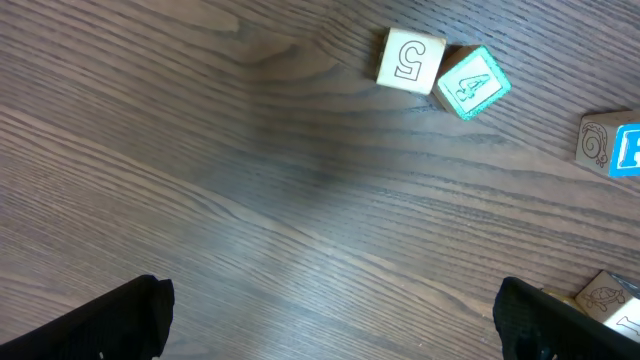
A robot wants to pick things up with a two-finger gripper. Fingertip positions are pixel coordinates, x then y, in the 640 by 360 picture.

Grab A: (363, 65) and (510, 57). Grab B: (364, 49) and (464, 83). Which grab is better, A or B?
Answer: A

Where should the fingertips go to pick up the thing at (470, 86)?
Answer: [[414, 111], [460, 18]]

